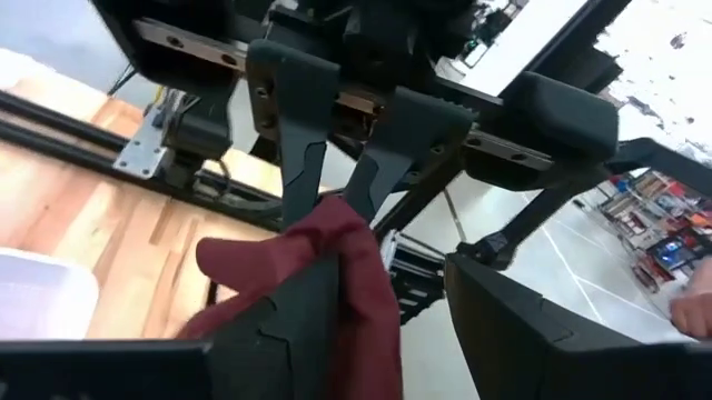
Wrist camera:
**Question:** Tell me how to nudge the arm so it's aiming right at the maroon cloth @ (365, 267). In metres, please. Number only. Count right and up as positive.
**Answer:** (-0.008, 0.002)

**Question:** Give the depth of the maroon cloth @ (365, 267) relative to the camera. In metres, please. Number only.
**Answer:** 0.106

